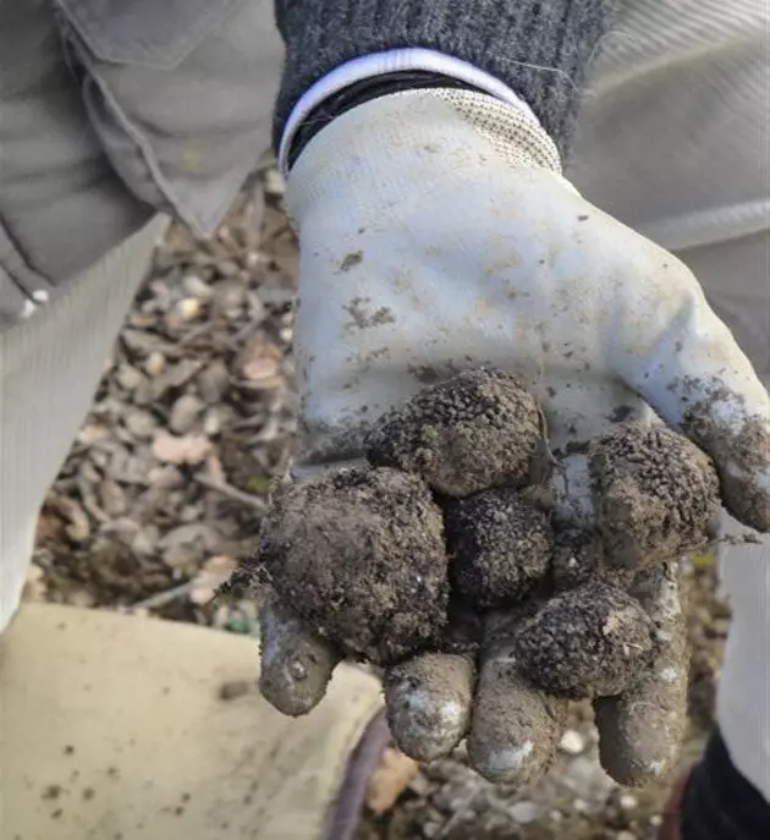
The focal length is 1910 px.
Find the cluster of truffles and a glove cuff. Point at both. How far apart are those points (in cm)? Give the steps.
Cluster of truffles: at (488, 538), depth ≈ 42.6 cm
Glove cuff: at (502, 127), depth ≈ 46.9 cm
Difference across the image ≈ 9.8 cm
Depth difference = 46.9 − 42.6 = 4.3 cm
Straight-line distance = √(difference across the image² + depth difference²) = √(9.8² + 4.3²) = 10.7 cm
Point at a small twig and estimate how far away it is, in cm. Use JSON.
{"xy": [234, 493], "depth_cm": 74.9}
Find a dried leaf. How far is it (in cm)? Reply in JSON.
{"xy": [390, 780], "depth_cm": 64.3}
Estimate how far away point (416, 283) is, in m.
0.455
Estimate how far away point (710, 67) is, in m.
0.517
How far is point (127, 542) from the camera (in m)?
0.726
